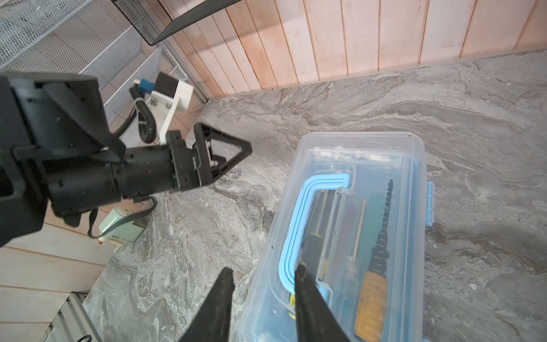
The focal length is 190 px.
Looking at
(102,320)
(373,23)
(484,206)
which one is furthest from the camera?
(102,320)

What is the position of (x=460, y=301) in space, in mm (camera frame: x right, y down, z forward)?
(225, 140, 213)

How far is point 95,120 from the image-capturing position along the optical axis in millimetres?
175

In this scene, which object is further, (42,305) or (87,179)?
(42,305)

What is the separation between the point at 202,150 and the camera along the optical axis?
208mm

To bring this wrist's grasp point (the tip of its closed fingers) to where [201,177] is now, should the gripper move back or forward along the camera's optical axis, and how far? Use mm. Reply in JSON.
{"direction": "forward", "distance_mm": 109}

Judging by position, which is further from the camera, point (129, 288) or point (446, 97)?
point (129, 288)

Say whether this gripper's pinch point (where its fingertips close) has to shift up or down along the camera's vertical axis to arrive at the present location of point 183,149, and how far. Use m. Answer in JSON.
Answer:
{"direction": "up", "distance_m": 0.070}

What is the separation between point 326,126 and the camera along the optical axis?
0.43m

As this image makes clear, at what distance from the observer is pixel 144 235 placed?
52.4cm

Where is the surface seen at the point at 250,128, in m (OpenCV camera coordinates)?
(-0.028, -0.108, 0.552)

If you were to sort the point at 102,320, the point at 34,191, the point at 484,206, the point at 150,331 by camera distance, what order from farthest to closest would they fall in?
the point at 102,320, the point at 150,331, the point at 484,206, the point at 34,191

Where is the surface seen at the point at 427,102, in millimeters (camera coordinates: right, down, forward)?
(307, -112, 349)

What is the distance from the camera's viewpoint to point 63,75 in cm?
15.9

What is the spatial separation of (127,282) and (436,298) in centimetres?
58.9

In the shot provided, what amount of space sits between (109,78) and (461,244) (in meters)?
0.81

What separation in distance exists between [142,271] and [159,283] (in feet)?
0.25

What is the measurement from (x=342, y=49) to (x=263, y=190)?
37.6 cm

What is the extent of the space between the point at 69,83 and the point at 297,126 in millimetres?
400

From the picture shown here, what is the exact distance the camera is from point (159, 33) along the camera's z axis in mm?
519

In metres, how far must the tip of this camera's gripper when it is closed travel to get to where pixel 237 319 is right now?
0.28

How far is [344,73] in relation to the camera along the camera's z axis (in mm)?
511

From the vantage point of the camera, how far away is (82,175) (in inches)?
7.19

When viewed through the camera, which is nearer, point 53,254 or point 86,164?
point 86,164

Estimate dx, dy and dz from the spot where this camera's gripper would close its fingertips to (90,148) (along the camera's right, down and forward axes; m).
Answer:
(-0.158, -0.067, 0.085)

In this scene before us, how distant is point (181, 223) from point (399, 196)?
1.488ft

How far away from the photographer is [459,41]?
371 millimetres
